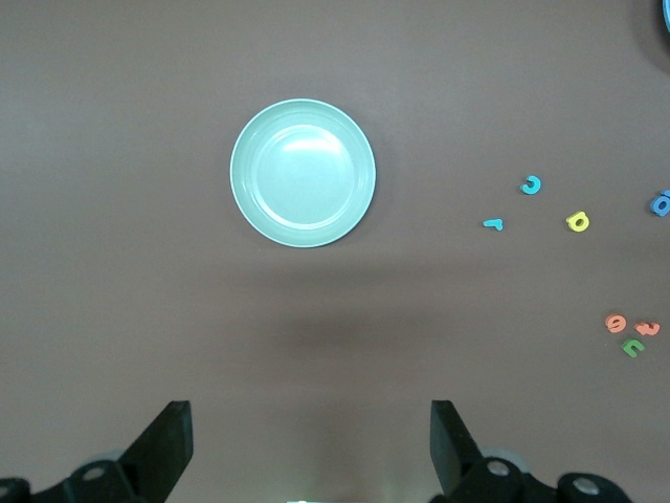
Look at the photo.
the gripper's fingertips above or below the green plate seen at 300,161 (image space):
below
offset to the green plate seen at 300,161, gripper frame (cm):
left 4.2, up 15.7, forward 41.2
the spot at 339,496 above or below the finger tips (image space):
below
